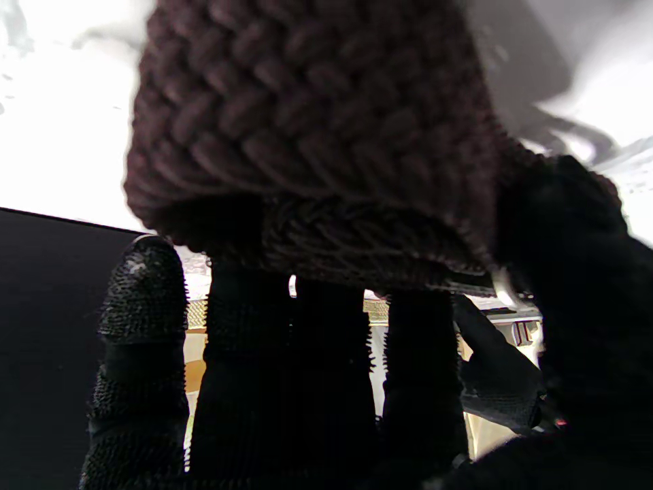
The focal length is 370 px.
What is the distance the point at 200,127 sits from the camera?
52mm

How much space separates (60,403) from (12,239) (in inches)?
2.58

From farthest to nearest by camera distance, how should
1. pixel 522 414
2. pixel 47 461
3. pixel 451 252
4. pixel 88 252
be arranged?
pixel 522 414, pixel 88 252, pixel 47 461, pixel 451 252

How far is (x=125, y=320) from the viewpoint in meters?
0.09

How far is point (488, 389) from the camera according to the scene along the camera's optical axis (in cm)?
28.5

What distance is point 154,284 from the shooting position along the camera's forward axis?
8.8cm

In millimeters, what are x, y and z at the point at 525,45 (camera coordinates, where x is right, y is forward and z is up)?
(42, 80, 42)

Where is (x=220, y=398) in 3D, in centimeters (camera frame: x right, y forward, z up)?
(-2.3, 8.0, -3.4)

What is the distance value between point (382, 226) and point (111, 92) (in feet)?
0.23

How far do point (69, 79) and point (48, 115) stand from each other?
1.7cm

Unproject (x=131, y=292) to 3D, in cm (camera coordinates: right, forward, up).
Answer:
(-4.6, 8.7, -1.1)

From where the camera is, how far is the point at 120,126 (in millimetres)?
96

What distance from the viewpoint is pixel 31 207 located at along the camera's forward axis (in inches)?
5.54

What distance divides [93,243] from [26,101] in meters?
0.09

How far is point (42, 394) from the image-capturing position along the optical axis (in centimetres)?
13.5

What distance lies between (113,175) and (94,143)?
0.02 m

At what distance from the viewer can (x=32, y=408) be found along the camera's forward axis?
0.13m

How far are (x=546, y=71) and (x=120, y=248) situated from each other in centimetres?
17.2

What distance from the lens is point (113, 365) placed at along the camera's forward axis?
8.6cm

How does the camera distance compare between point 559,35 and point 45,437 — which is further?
point 45,437

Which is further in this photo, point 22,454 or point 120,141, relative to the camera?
point 22,454

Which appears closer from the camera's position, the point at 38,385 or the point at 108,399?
the point at 108,399

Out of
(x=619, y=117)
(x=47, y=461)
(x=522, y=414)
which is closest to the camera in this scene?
(x=619, y=117)
